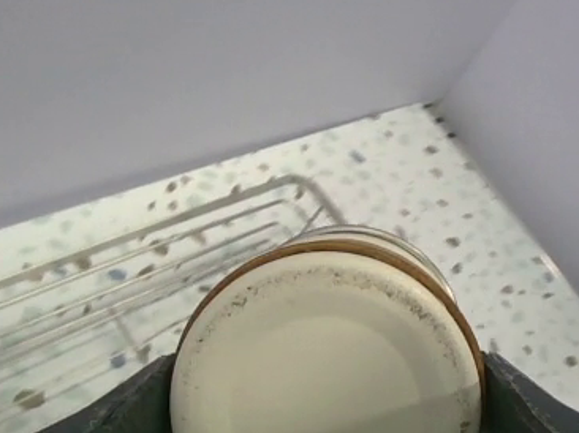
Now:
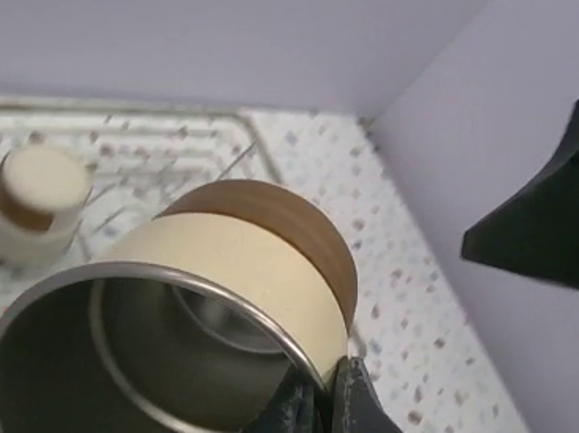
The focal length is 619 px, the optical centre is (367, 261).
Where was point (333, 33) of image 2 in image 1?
[383, 32]
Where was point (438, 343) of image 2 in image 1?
[570, 361]
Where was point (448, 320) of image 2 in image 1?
[574, 327]
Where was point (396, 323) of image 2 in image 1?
[518, 351]
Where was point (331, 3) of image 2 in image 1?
[376, 1]
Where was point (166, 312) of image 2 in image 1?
moved
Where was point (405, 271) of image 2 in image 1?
[516, 282]
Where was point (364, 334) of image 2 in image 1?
hidden
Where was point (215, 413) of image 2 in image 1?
moved
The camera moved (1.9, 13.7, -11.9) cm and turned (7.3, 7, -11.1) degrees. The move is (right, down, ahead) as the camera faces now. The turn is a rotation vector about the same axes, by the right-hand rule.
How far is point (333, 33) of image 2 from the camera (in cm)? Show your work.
Match in image 1: (383, 32)
Lens distortion: small
Corrected for the turn = (383, 32) rotated by (-7.3, -7, 11.1) degrees = (343, 117)
Disparity in y = 117 - 33 = 84 px
Pixels from centre = 117 - 261 = -144 px
Depth = (focal length * move down - pixels from centre * move ahead) / disparity = (619 * 13.7 - (-144) * (-11.9)) / 84 = (8480.3 - 1713.6) / 84 = 6766.7 / 84 = 80.6 cm
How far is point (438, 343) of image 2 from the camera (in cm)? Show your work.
Match in image 1: (570, 361)
Lens distortion: small
Corrected for the turn = (570, 361) rotated by (-7.3, -7, 11.1) degrees = (464, 470)
Disparity in y = 470 - 343 = 127 px
Pixels from centre = 470 - 261 = 209 px
Depth = (focal length * move down - pixels from centre * move ahead) / disparity = (619 * 13.7 - 209 * (-11.9)) / 127 = (8480.3 - (-2487.1)) / 127 = 10967.4 / 127 = 86.4 cm
